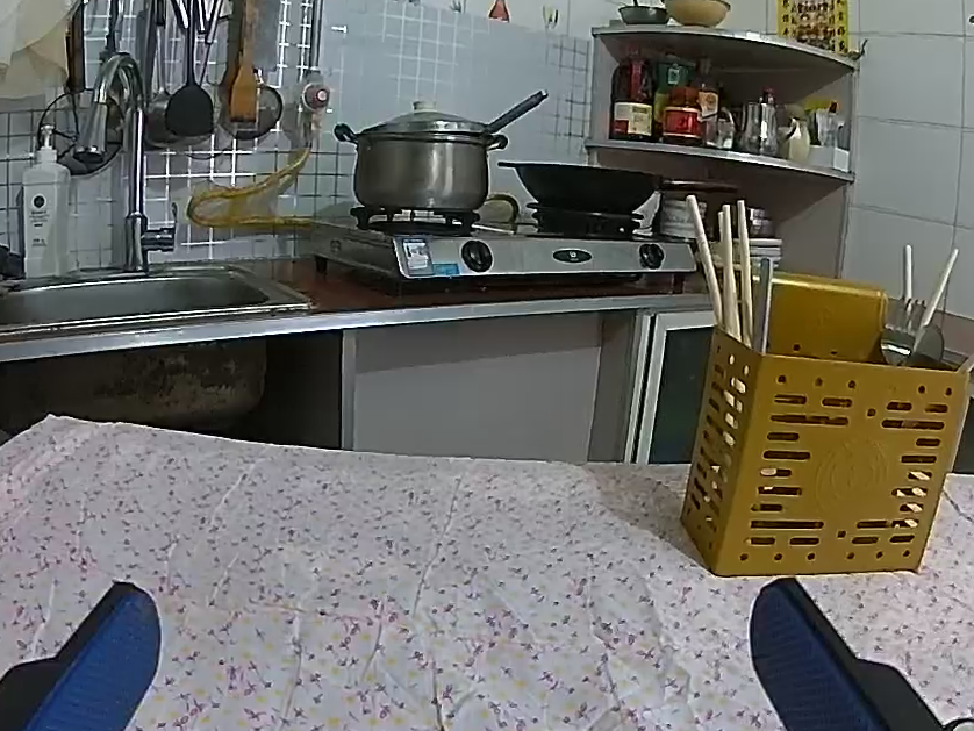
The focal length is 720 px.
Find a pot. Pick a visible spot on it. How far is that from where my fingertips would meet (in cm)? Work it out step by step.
Where the fingertips would meet: at (449, 577), depth ≈ 13.1 cm
Pot: at (422, 159), depth ≈ 117.8 cm
Ahead = object depth − fingertip depth = 117.8 − 13.1 = 104.7 cm
Right of the fingertips ≈ -4.7 cm
Down from the fingertips ≈ -42.7 cm
Distance = √(ahead² + right² + down²) = √(104.7² + (-4.7)² + (-42.7)²) = 113.2 cm
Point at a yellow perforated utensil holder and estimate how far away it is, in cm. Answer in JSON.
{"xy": [822, 463], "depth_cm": 35.7}
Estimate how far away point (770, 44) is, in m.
1.555
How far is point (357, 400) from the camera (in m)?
1.058
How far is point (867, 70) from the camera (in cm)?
158.1
